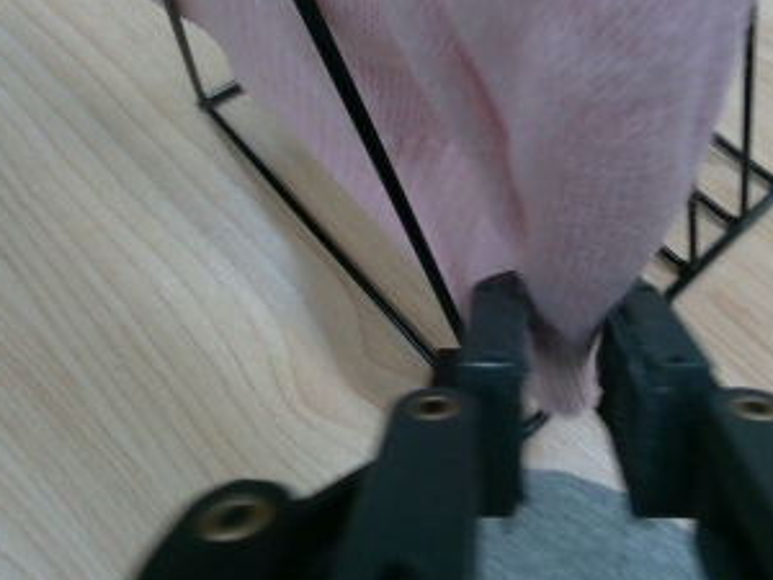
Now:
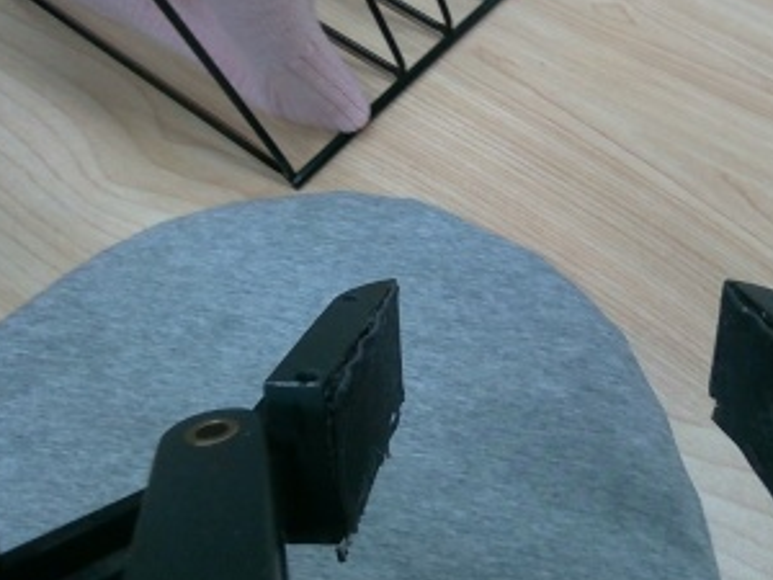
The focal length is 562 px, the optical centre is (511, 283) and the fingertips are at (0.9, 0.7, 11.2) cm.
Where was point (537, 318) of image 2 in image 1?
out of view
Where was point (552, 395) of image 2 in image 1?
out of view
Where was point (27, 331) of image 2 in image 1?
out of view
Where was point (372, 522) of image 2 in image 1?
out of view
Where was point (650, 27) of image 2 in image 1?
out of view
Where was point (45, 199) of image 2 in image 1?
[236, 417]
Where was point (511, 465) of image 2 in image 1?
out of view
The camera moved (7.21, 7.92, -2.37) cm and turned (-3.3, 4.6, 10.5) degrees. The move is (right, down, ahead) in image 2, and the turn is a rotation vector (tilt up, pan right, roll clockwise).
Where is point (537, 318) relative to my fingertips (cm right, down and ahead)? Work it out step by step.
In image 1: out of view, so can't triangulate
Depth ≈ 18.1 cm
Right of the camera = (x - centre x) · depth / focal length = (537 - 511) · 18.1 / 562 = 0.8 cm
Down from the camera = (y - centre y) · depth / focal length = (318 - 283) · 18.1 / 562 = 1.1 cm
Offset = (right, down, depth) - fingertips = (0.8, 1.1, 18.1) - (0.9, 0.7, 11.2) = (-0.1, 0.4, 6.9) cm
Between the fingers? no
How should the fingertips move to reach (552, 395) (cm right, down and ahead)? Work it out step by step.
In image 1: out of view, so can't triangulate
Depth ≈ 17.1 cm
Right of the camera = (x - centre x) · depth / focal length = (552 - 511) · 17.1 / 562 = 1.2 cm
Down from the camera = (y - centre y) · depth / focal length = (395 - 283) · 17.1 / 562 = 3.4 cm
Offset = (right, down, depth) - fingertips = (1.2, 3.4, 17.1) - (0.9, 0.7, 11.2) = (0.3, 2.7, 5.9) cm
Between the fingers? no
